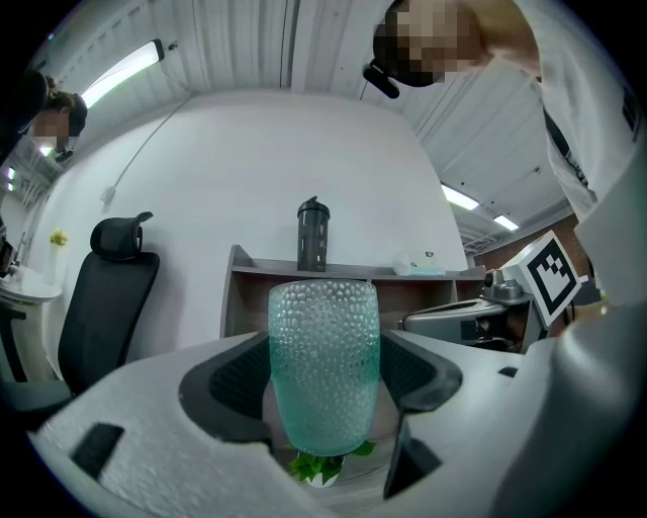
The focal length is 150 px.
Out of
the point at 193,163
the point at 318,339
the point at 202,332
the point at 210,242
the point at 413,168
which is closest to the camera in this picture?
the point at 318,339

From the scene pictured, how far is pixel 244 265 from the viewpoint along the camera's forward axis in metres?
0.351

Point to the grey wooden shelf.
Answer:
[354, 275]

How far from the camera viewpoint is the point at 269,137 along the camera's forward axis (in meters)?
0.616

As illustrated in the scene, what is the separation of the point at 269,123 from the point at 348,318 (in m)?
1.017

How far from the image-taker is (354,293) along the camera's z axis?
7.1 centimetres

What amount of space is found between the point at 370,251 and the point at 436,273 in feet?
0.730

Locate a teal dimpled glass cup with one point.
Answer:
(325, 365)

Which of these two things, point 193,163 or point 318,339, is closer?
point 318,339

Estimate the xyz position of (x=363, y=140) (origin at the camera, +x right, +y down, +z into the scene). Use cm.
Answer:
(22.4, -67.9, 73.6)

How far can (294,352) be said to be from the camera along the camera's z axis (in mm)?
65

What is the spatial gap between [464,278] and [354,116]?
1.167 m

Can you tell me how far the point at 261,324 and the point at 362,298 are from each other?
401mm

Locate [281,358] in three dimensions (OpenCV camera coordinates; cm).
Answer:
(-2.2, 5.1, 6.8)

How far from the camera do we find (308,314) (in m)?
0.066

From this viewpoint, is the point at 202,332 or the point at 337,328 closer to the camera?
the point at 337,328

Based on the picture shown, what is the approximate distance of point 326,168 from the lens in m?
0.603

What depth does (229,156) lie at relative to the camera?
0.542 m

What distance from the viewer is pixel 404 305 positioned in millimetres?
477
